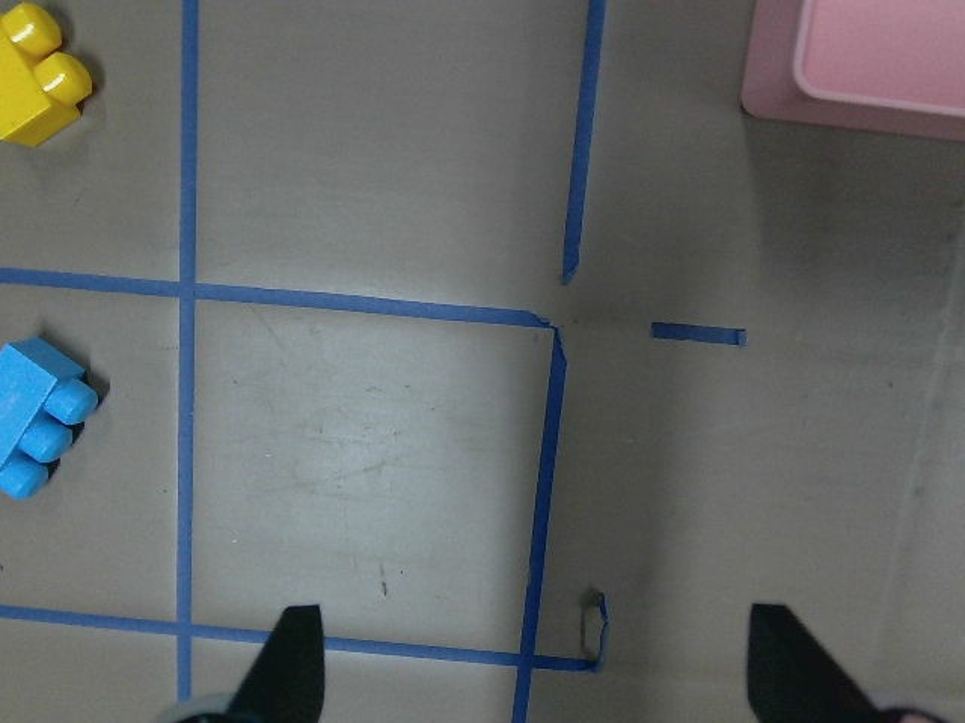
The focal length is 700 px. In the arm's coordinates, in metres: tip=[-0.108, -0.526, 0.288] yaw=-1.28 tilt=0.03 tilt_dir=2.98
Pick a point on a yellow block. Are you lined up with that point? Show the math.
Yellow block: at (36, 74)
Where the gripper would land: (514, 389)
Offset right in the picture ≈ -0.269 m
Offset up in the picture ≈ 0.194 m
Picture right, in the arm's axes = (cos(yaw), sin(yaw)) = (cos(-1.28), sin(-1.28)) = (0.287, -0.958)
Picture up, in the arm's axes = (-sin(yaw), cos(yaw)) = (0.958, 0.287)
Move = offset right × picture right + offset up × picture up = -0.269 × (0.287, -0.958) + 0.194 × (0.958, 0.287) = (0.109, 0.313) m
New position = tip + move = (-0.108, -0.526) + (0.109, 0.313) = (0.001, -0.213) m
Distance to move = √(0.109² + 0.313²) = 0.331 m
Lined up (within 0.02 m)? 0.331 ≥ 0.02, so no
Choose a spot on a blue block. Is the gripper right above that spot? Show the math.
Blue block: at (36, 439)
Where the gripper would land: (514, 389)
Offset right in the picture ≈ -0.300 m
Offset up in the picture ≈ -0.021 m
Picture right, in the arm's axes = (cos(yaw), sin(yaw)) = (cos(-1.28), sin(-1.28)) = (0.287, -0.958)
Picture up, in the arm's axes = (-sin(yaw), cos(yaw)) = (0.958, 0.287)
Move = offset right × picture right + offset up × picture up = -0.300 × (0.287, -0.958) + (-0.021) × (0.958, 0.287) = (-0.106, 0.281) m
New position = tip + move = (-0.108, -0.526) + (-0.106, 0.281) = (-0.214, -0.245) m
Distance to move = √((-0.106)² + 0.281²) = 0.300 m
Lined up (within 0.02 m)? 0.300 ≥ 0.02, so no
